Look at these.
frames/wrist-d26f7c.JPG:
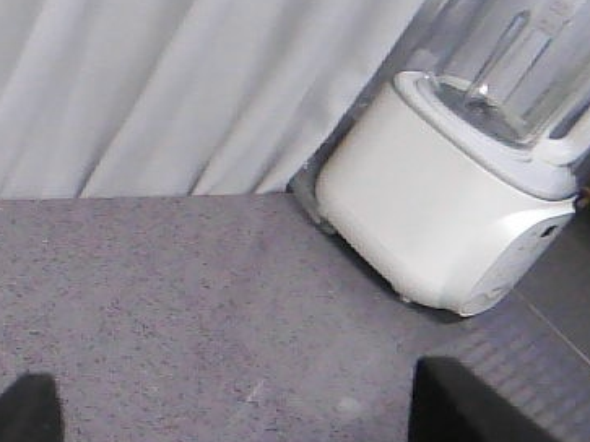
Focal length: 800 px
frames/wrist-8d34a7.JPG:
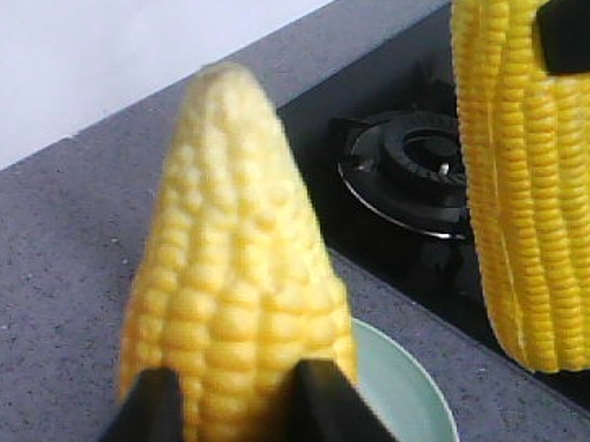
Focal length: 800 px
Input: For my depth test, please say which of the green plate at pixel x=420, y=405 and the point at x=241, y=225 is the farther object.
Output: green plate at pixel x=420, y=405
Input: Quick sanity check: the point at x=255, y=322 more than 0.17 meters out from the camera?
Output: no
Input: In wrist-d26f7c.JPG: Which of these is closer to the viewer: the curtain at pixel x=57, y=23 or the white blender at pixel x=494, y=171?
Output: curtain
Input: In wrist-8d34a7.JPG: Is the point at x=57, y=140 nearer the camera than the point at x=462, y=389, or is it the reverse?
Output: point at x=462, y=389
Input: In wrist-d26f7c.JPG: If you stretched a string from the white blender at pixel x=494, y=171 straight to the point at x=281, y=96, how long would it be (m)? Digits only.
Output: 0.199
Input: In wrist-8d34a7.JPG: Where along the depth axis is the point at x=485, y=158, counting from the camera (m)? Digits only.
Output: 0.294
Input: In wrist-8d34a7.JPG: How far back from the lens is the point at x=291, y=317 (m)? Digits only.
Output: 0.114
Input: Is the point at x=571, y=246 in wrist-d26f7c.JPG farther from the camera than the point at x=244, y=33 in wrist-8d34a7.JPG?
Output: yes
